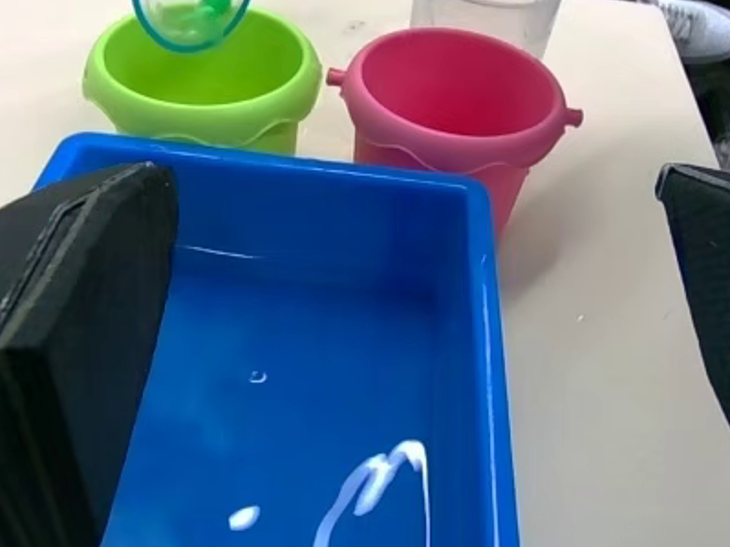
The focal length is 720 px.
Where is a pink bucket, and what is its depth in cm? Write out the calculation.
Pixel: (449, 101)
Edge pixels: (353, 60), (540, 158)
Apparent size = √((540 - 353)² + (158 - 60)²) = 211 px
Real size ≈ 10.3 cm
Distance from the camera = focal length · real size / apparent size = 720 · 10.3 / 211 = 35.1 cm
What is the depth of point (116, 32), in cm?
35.7
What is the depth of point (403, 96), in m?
0.384
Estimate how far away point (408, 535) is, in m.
0.253
